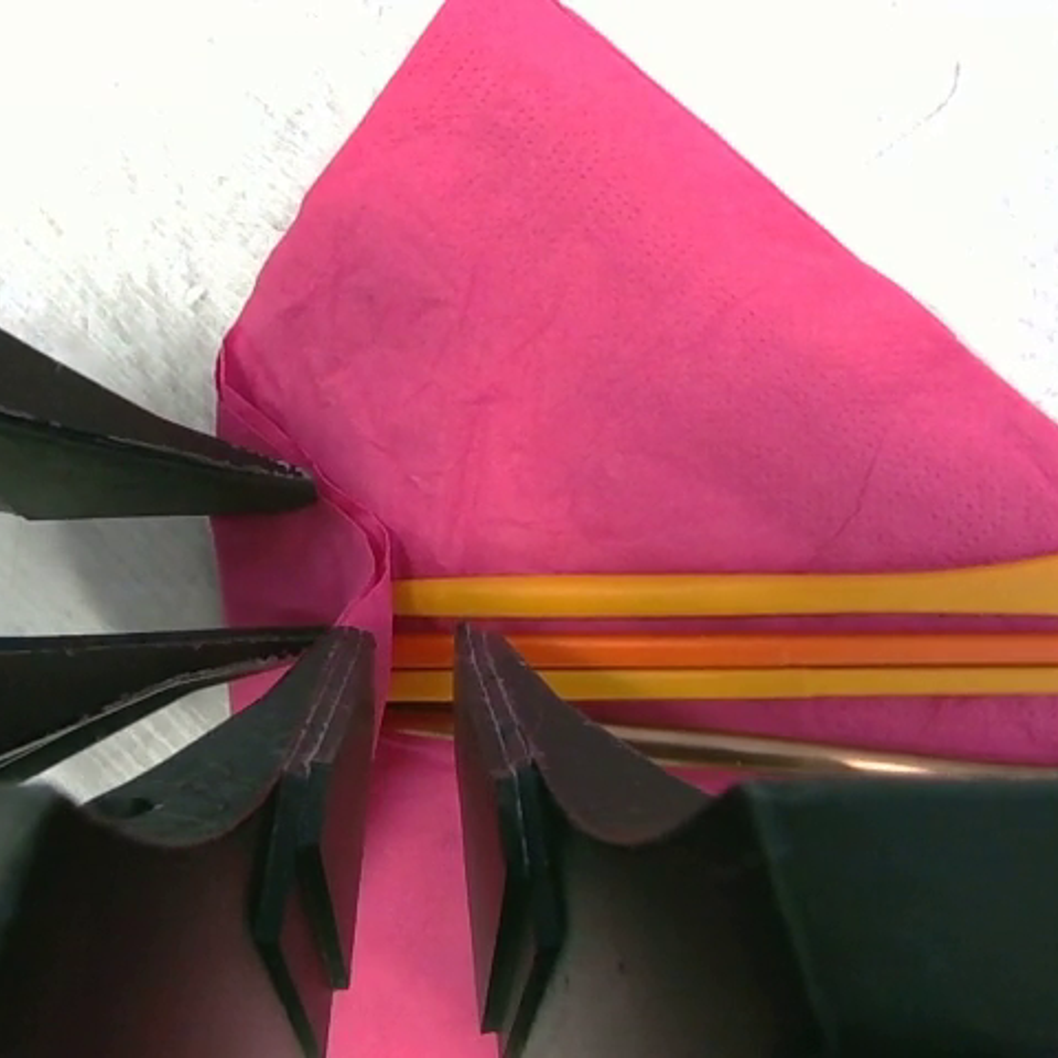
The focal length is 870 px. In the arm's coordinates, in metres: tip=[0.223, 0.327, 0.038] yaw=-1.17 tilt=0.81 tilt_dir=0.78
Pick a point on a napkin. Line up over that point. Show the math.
Napkin: pixel (547, 340)
Going straight down, the gripper lands at: (451, 602)
Error right in the image ~ 0.016 m
Error up in the image ~ 0.052 m
Image right, in the arm's axes = (cos(yaw), sin(yaw)) = (cos(-1.17), sin(-1.17)) = (0.390, -0.921)
Image up, in the arm's axes = (-sin(yaw), cos(yaw)) = (0.921, 0.390)
Move = error right * image right + error up * image up = 0.016 * (0.390, -0.921) + 0.052 * (0.921, 0.390) = (0.054, 0.006) m
Target = tip + move = (0.223, 0.327) + (0.054, 0.006) = (0.277, 0.333) m
Length of the move = sqrt(0.054**2 + 0.006**2) = 0.054 m
Lined up before moving (within 0.02 m)? 0.054 >= 0.02, so no
